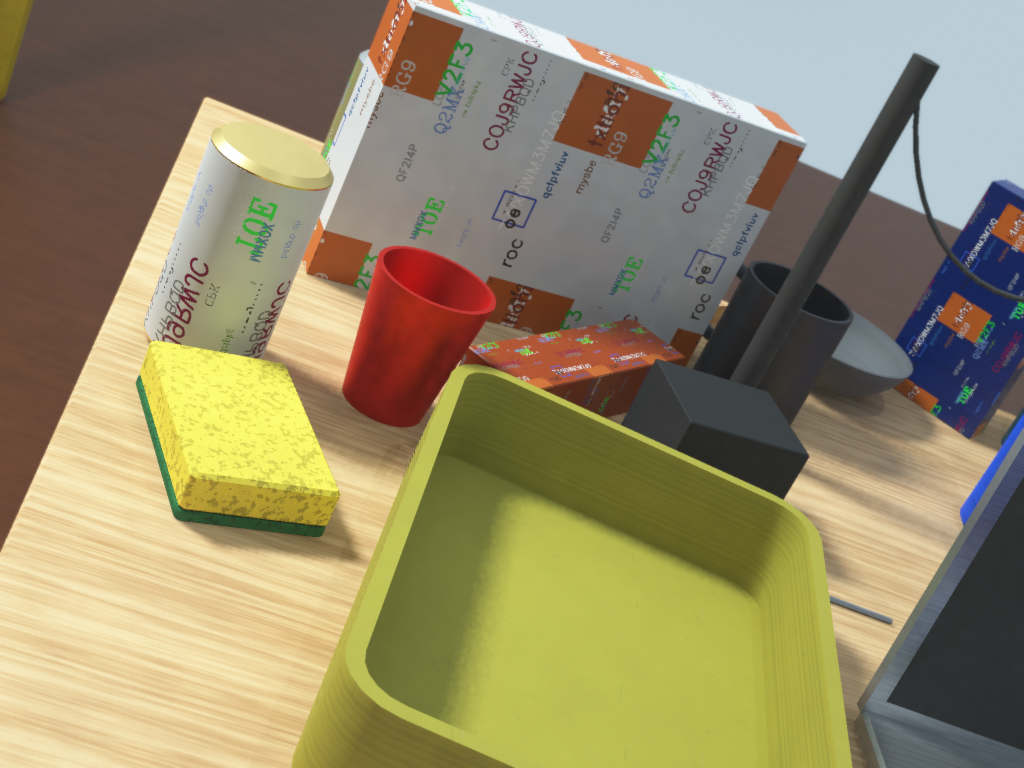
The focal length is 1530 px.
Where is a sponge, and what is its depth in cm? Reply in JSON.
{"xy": [234, 441], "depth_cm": 71.2}
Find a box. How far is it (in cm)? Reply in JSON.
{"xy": [971, 321], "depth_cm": 120.7}
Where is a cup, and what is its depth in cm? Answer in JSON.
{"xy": [413, 333], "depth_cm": 81.0}
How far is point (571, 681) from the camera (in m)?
0.70
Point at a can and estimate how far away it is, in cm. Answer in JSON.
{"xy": [239, 241], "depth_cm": 76.8}
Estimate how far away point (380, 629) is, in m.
0.68
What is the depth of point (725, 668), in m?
0.77
